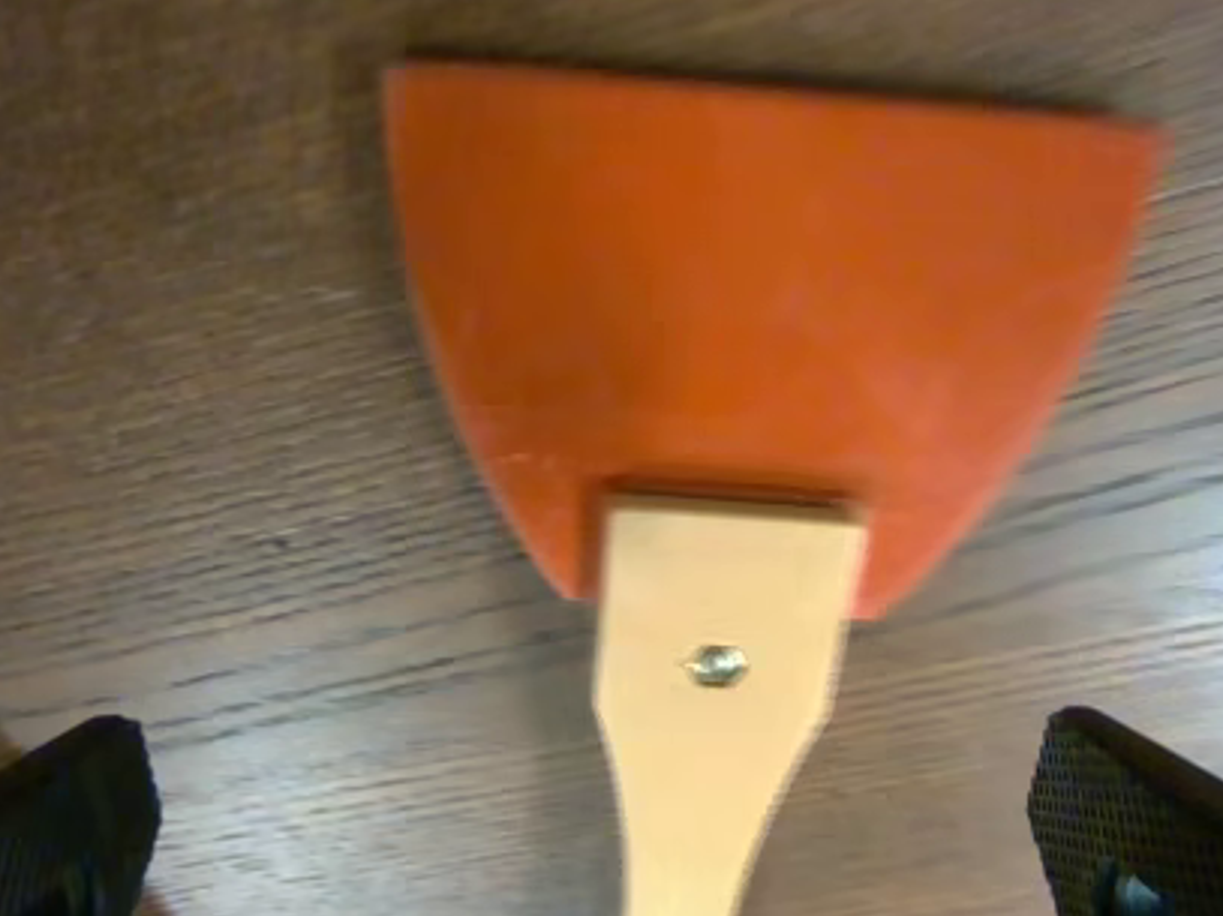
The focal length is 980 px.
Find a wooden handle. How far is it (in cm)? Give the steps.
Location: (728, 569)
Opposite edges: (601, 723), (811, 737)
Size in pixels = √((811 - 601)² + (737 - 723)²) = 210 px
True size ≈ 3.1 cm
Depth = focal length · true size / size in pixels = 980 · 3.1 / 210 = 14.5 cm
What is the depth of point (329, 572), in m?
0.155
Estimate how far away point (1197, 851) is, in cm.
7.1
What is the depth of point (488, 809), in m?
0.171
